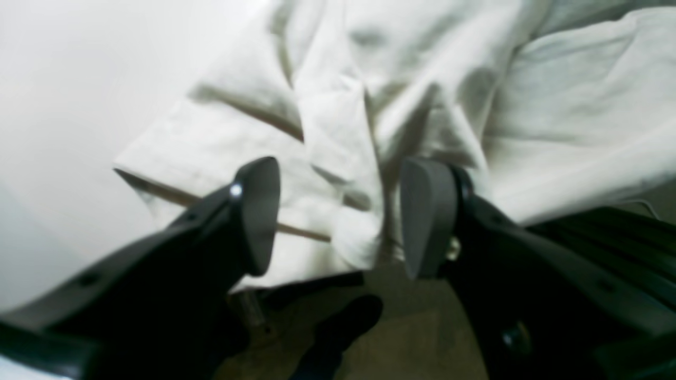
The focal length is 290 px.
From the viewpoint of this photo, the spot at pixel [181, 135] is 163 millimeters away.
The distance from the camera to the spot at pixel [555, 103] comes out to 129 millimeters.
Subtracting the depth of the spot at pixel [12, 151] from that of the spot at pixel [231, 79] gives -37 millimeters.
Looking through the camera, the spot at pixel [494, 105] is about 135 millimeters away.
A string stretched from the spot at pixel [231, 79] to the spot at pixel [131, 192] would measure 96 millimeters.
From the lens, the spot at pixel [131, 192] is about 175 millimeters away.
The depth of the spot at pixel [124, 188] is 176 millimeters.
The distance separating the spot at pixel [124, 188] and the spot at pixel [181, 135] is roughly 54 millimeters.
